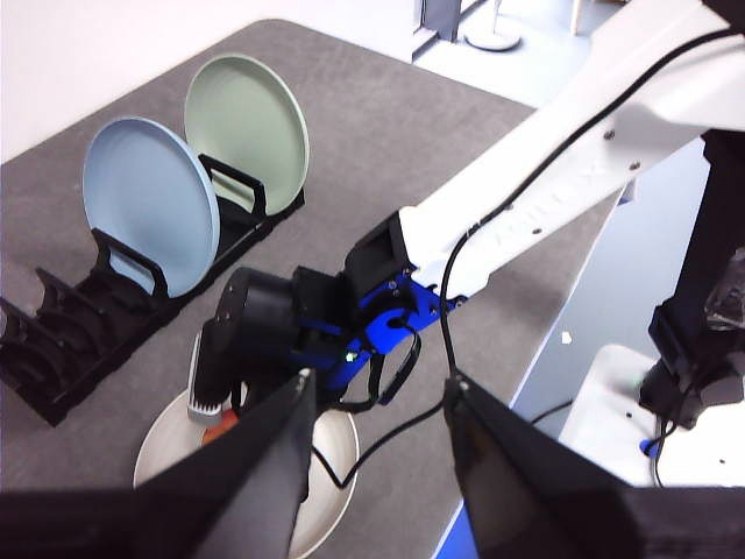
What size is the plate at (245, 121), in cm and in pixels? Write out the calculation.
Actual size ≈ 19.1 cm
Edges: (194, 77), (306, 172)
Size in the image = √((306 - 194)² + (172 - 77)²) = 147 px
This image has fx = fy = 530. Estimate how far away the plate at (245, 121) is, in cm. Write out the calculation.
Distance = focal length · actual size / size in the image = 530 · 19.1 / 147 = 68.9 cm
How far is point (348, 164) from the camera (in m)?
0.818
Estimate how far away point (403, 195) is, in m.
0.777
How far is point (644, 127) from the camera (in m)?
0.283
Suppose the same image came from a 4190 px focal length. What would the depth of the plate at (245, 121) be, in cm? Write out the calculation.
Distance = focal length · actual size / size in the image = 4190 · 19.1 / 147 = 544.4 cm
